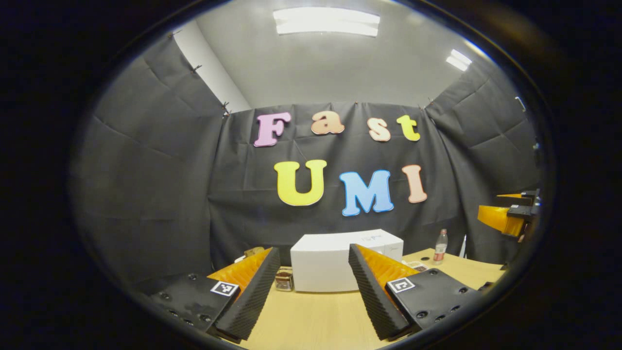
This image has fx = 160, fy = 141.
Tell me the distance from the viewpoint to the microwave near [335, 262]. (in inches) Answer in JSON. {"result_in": 19.2}
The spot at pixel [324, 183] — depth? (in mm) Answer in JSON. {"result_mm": 1011}
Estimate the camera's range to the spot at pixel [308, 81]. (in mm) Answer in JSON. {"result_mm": 2256}
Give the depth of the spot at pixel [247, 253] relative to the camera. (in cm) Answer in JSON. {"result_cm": 59.1}
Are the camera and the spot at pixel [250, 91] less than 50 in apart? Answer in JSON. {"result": false}
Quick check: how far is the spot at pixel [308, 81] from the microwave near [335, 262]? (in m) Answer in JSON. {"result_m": 2.878}
